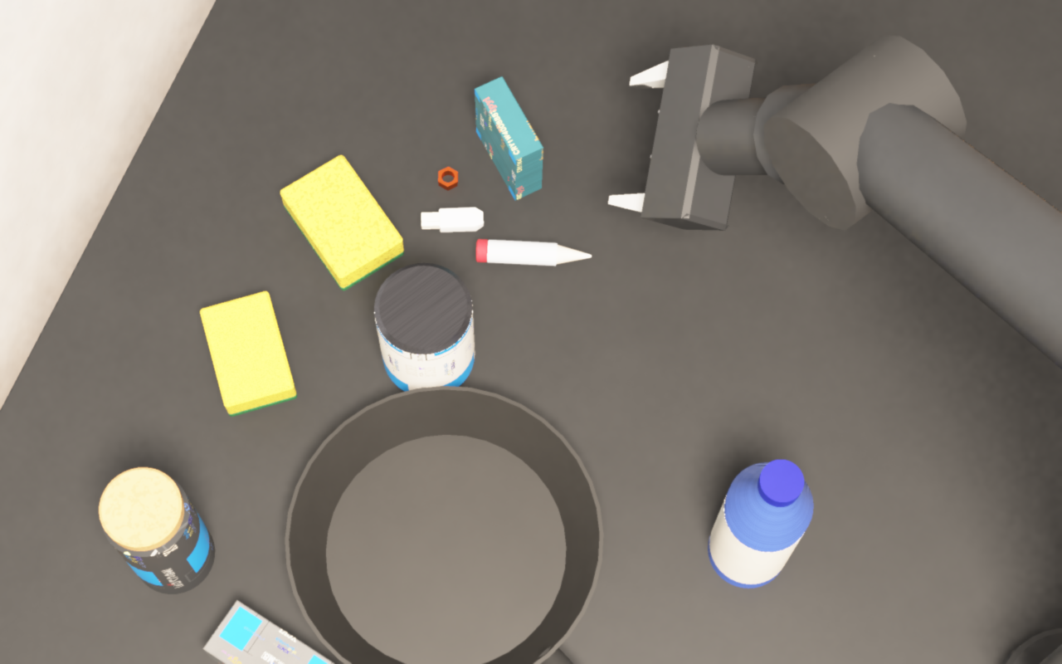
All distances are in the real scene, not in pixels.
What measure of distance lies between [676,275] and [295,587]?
1.323ft

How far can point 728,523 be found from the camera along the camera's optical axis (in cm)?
131.2

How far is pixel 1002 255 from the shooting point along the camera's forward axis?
103.8 cm

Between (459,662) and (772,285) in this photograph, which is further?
(772,285)

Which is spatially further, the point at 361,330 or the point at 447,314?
the point at 361,330

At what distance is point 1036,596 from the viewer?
1420 mm

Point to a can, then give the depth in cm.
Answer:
[425,327], 137.4 cm

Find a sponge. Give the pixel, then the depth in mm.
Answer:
(248, 353), 1452 mm

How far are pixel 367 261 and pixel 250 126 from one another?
0.174 meters

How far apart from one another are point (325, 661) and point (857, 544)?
1.378ft

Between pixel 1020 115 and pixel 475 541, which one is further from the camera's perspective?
pixel 1020 115

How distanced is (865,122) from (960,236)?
4.92 inches

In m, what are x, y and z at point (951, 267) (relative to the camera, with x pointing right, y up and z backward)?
(0.248, 0.038, -1.085)

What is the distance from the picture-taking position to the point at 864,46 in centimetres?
158.7

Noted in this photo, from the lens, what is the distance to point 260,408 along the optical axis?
1.464 metres

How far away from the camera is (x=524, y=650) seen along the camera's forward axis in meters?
1.382

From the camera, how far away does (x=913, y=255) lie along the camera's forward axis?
1.518m

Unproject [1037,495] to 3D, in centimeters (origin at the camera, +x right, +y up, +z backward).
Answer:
(39.9, -12.9, -144.8)

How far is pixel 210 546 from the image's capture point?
1.395 m
